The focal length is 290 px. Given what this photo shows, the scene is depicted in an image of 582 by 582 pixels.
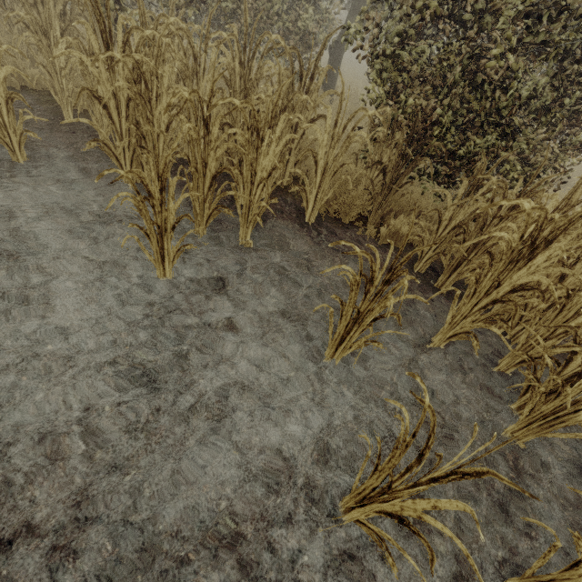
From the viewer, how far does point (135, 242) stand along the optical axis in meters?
3.02

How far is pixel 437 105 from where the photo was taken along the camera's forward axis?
3.91 meters

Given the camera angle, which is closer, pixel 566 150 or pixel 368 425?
pixel 368 425

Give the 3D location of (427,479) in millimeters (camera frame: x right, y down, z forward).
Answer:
(538, 742, 1144)

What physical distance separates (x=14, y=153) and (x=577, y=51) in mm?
6017

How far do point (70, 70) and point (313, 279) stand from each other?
532cm

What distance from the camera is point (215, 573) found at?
148 cm

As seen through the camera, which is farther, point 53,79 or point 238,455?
point 53,79

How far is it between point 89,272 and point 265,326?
1653 mm

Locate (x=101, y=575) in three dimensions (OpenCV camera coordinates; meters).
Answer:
(-0.90, 1.35, 1.38)

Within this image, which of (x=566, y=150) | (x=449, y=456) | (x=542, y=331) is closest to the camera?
(x=449, y=456)

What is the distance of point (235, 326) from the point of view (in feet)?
8.48

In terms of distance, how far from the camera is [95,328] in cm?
225

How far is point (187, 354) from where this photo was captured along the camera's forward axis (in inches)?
90.0

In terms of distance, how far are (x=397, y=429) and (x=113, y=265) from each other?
9.44ft

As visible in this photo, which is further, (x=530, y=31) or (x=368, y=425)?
(x=530, y=31)

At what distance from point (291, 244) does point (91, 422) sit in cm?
266

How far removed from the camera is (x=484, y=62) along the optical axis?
11.9ft

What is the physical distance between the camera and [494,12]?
10.5ft

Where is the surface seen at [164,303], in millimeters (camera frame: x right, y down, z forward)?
(-1121, 109, 2572)

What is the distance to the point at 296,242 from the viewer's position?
3.75 m

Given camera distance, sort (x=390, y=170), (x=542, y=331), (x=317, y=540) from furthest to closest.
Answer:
(x=390, y=170) > (x=542, y=331) > (x=317, y=540)

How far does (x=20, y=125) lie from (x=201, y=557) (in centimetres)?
435
